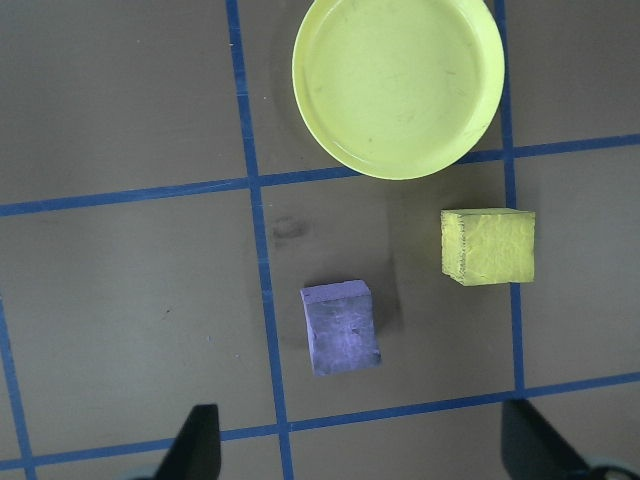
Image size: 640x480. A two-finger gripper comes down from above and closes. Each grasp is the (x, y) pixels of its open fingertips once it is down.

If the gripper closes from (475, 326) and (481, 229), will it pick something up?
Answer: No

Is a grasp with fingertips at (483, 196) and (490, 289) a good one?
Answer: Yes

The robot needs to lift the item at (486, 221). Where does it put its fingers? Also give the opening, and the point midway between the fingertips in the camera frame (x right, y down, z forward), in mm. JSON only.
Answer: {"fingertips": [[483, 289], [484, 197]], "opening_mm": 82, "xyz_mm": [142, 4, 410]}

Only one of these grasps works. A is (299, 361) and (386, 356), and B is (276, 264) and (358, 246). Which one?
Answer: A

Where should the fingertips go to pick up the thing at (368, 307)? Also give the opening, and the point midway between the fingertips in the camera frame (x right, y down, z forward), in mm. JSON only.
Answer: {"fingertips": [[297, 330], [381, 317]], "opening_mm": 75, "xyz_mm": [14, 75, 410]}

